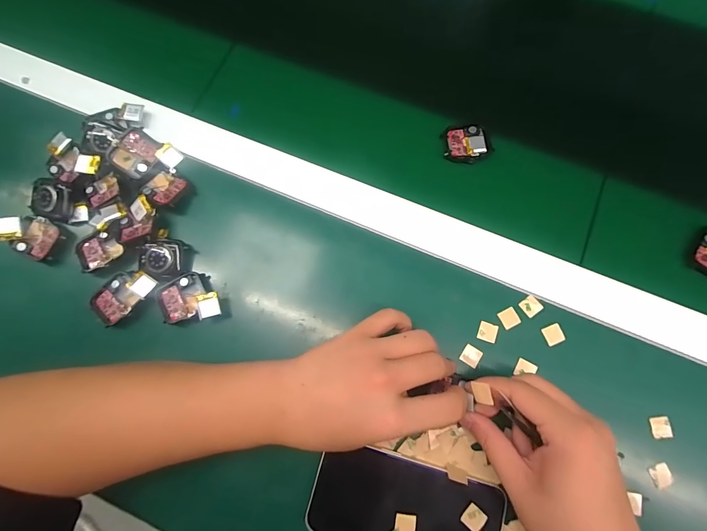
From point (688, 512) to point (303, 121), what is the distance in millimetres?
520

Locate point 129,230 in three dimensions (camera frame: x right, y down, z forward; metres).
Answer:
(-0.204, -0.032, 0.319)

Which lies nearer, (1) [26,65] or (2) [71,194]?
(2) [71,194]

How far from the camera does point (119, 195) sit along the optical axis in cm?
33.0

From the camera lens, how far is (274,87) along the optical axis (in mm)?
404

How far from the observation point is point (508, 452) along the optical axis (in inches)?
9.63

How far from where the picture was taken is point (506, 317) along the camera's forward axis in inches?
12.04

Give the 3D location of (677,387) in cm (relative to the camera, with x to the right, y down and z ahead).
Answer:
(26.7, 10.0, 28.9)

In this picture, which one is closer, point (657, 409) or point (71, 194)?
point (657, 409)

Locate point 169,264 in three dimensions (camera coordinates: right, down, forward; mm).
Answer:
(-164, -1, 312)

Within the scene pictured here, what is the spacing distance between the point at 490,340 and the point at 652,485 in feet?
0.533

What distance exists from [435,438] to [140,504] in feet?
0.791

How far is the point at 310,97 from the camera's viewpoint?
0.438 m

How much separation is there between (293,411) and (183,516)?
0.158m

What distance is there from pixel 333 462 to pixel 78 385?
7.72 inches

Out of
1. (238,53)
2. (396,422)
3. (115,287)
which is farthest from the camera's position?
(238,53)

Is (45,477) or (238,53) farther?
(238,53)

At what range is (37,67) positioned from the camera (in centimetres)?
37.0

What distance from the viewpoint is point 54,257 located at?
1.072 feet

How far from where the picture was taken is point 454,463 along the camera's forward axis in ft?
0.924

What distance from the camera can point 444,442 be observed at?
0.285 meters

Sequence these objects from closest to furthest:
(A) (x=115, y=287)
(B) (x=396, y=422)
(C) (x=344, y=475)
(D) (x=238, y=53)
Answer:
(B) (x=396, y=422) → (C) (x=344, y=475) → (A) (x=115, y=287) → (D) (x=238, y=53)

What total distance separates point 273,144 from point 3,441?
34.6 cm
